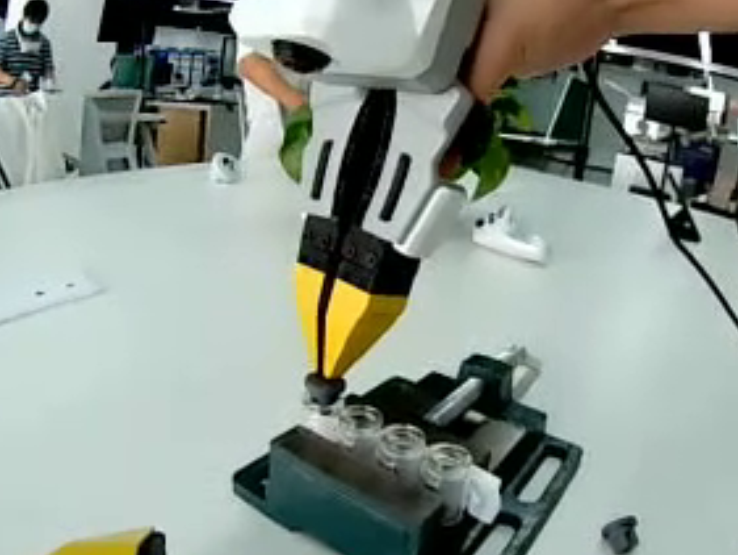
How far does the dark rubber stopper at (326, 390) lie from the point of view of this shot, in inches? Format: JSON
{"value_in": 9.7}
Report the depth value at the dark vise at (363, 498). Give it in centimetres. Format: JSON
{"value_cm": 20.9}
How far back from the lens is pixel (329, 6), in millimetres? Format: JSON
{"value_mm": 163}
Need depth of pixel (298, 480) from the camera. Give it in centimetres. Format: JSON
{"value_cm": 22.8}
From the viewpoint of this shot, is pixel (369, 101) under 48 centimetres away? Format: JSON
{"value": true}
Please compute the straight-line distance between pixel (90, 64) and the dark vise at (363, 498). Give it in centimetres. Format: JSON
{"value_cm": 585.6}
